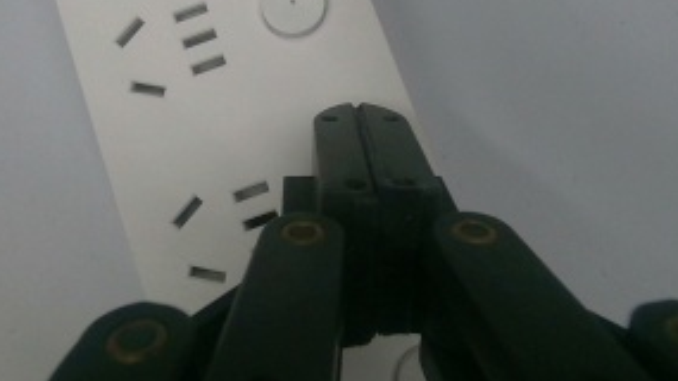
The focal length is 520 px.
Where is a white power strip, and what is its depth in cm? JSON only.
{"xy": [224, 32], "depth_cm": 11.3}
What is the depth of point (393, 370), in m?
0.084
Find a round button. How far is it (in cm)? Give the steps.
Location: (293, 1)
Endpoints: (260, 5), (324, 5)
Size in pixels = 324 − 260 = 64 px
Real size ≈ 1.4 cm
Depth = focal length × real size ÷ size in pixels = 520 × 1.4 ÷ 64 = 11.4 cm
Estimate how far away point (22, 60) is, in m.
0.147
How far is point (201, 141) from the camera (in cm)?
11.0
